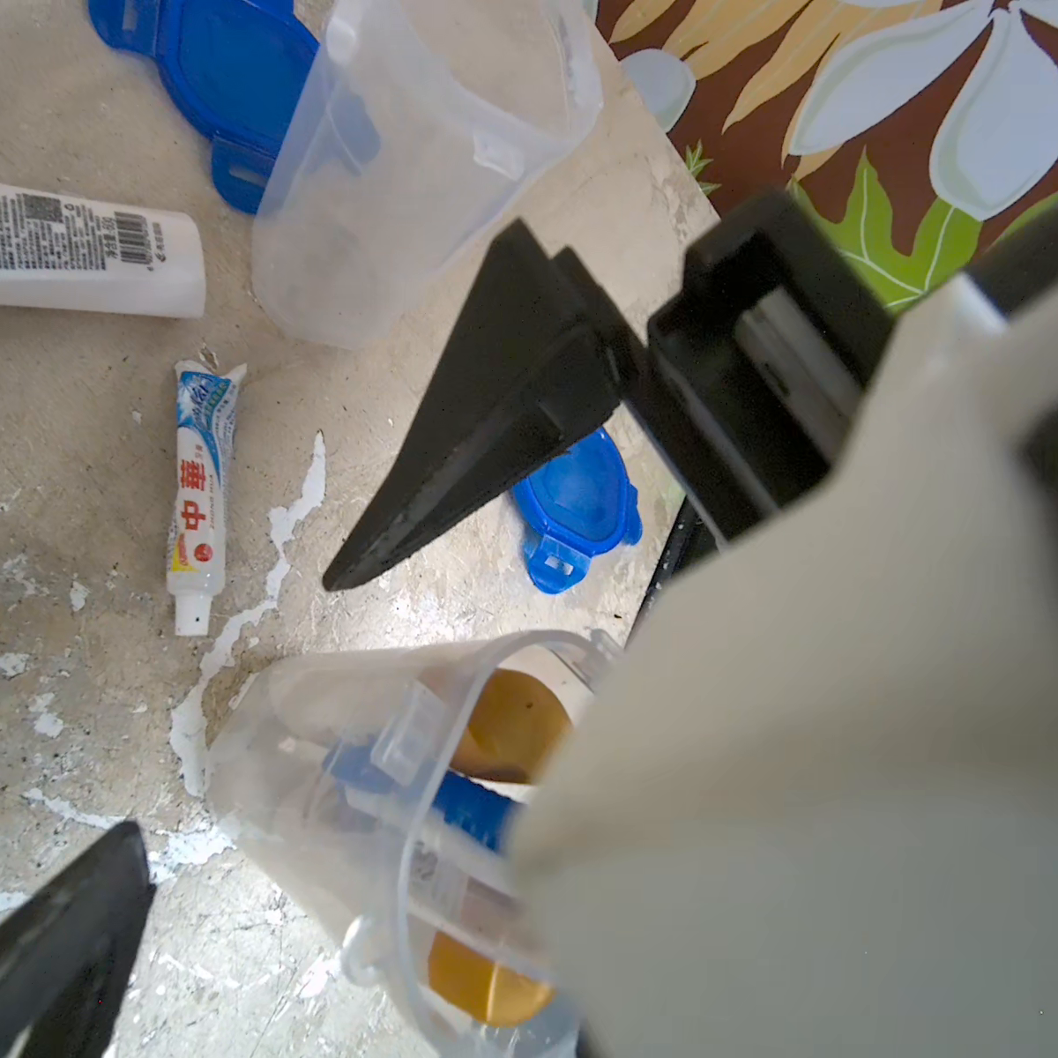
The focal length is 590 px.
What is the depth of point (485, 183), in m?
0.17
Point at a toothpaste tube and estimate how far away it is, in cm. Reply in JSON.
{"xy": [208, 391], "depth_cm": 22.5}
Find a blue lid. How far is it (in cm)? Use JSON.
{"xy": [578, 501], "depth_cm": 33.2}
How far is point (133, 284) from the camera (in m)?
0.21
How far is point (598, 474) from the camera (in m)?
0.34
